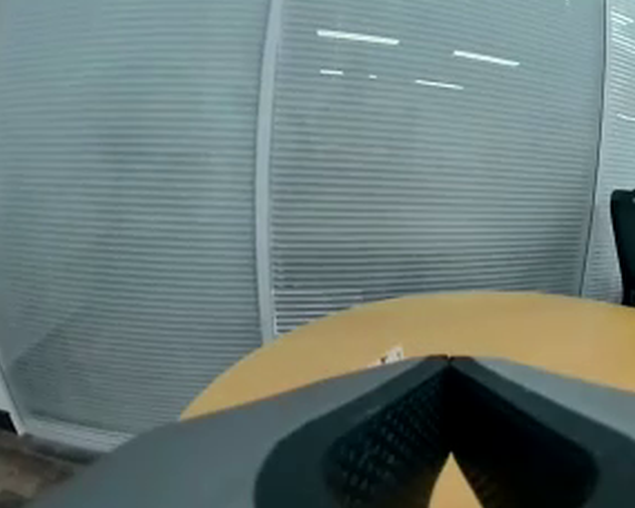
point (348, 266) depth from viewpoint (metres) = 0.95
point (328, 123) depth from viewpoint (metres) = 0.84
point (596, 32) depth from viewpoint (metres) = 0.68
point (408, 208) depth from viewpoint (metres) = 0.89
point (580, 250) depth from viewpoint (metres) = 0.92
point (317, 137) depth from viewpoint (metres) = 0.85
